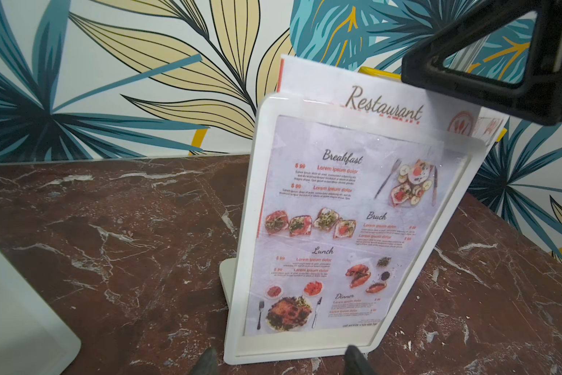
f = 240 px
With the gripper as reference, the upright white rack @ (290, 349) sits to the right.
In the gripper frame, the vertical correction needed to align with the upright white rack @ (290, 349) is 5 inches down.
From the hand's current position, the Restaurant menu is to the right.
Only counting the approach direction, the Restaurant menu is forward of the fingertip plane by 4 inches.
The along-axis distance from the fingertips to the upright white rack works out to 4 inches.
